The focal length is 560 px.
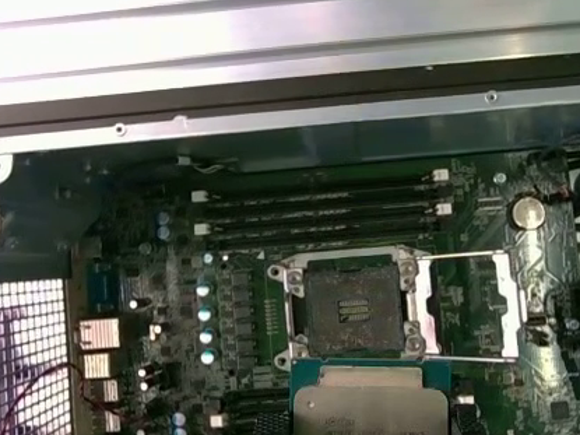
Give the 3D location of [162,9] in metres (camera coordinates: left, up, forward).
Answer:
(0.088, 0.144, 0.392)

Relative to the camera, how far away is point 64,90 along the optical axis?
391mm

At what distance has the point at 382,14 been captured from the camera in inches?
14.76

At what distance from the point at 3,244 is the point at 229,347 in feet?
0.49

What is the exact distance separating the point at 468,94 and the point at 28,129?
164 millimetres

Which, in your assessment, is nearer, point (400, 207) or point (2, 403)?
point (2, 403)

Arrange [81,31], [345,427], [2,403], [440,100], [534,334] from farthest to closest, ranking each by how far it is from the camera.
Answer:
[81,31] → [534,334] → [2,403] → [440,100] → [345,427]

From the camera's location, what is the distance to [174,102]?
0.21 m

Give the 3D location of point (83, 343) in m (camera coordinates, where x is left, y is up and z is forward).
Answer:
(0.118, -0.073, 0.329)

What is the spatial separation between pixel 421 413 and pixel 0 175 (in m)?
0.17

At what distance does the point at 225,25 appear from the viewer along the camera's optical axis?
386 millimetres

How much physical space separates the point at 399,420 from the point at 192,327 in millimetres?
219

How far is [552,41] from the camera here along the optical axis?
358mm

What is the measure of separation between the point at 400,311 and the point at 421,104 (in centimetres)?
17.2

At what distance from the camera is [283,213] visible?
0.35 metres

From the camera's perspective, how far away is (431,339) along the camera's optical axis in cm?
32.8

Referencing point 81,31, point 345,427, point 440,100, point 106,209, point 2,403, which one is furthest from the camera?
point 81,31

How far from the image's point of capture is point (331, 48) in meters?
0.38

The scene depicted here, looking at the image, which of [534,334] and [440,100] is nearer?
[440,100]

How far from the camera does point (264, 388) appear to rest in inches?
13.53

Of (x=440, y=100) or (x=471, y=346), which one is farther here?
(x=471, y=346)

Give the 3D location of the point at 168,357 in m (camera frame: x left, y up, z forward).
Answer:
(0.075, -0.087, 0.353)

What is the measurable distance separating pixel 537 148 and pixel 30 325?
30.6cm
